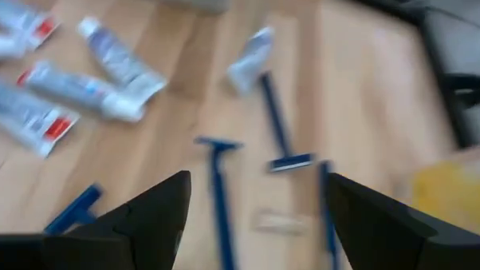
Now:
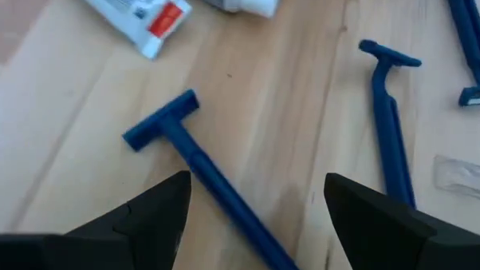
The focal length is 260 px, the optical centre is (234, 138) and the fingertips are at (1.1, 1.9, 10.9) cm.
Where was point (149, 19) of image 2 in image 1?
[43, 130]
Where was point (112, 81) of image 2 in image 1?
[8, 177]
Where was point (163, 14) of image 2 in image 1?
[55, 125]
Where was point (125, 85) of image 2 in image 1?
[20, 179]
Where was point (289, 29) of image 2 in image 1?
[155, 127]
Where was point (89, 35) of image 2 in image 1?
out of view
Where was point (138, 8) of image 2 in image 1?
[34, 123]
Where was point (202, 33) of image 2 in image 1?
[87, 135]
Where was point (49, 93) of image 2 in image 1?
out of view
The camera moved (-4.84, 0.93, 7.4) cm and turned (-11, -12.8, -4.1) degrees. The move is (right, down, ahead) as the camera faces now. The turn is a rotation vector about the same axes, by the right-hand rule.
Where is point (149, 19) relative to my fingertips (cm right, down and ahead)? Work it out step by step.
In image 1: (43, 130)
Lens distortion: small
With the camera's turn undone = (43, 130) rotated by (11, 12.8, 4.1) degrees = (120, 73)
Parallax in y = 73 − 19 = 54 px
Pixels from centre = 73 − 138 = -65 px
Depth = (focal length × move down − pixels from centre × move ahead) ÷ parallax = (260 × 0.93 − (-65) × 7.4) ÷ 54 = (241.8 − (-481)) ÷ 54 = 722.8 ÷ 54 = 13.4 cm
Right of the camera = (x − centre x) × depth ÷ focal length = (149 − 234) × 13.4 ÷ 260 = -4.4 cm
Down from the camera = (y − centre y) × depth ÷ focal length = (19 − 138) × 13.4 ÷ 260 = -6.1 cm
Offset = (right, down, depth) − fingertips = (-4.4, -6.1, 13.4) − (1.1, 1.9, 10.9) = (-5.5, -8.0, 2.5) cm
If I closed now, would that point be between the fingertips? no
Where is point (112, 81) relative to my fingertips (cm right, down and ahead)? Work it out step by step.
In image 1: (8, 177)
Lens distortion: small
With the camera's turn undone = (8, 177) rotated by (11, 12.8, 4.1) degrees = (95, 113)
Parallax in y = 113 − 81 = 32 px
Pixels from centre = 113 − 138 = -25 px
Depth = (focal length × move down − pixels from centre × move ahead) ÷ parallax = (260 × 0.93 − (-25) × 7.4) ÷ 32 = (241.8 − (-185)) ÷ 32 = 426.8 ÷ 32 = 13.3 cm
Right of the camera = (x − centre x) × depth ÷ focal length = (112 − 234) × 13.3 ÷ 260 = -6.2 cm
Down from the camera = (y − centre y) × depth ÷ focal length = (81 − 138) × 13.3 ÷ 260 = -2.9 cm
Offset = (right, down, depth) − fingertips = (-6.2, -2.9, 13.3) − (1.1, 1.9, 10.9) = (-7.3, -4.8, 2.4) cm
If I closed now, would that point be between the fingertips? no
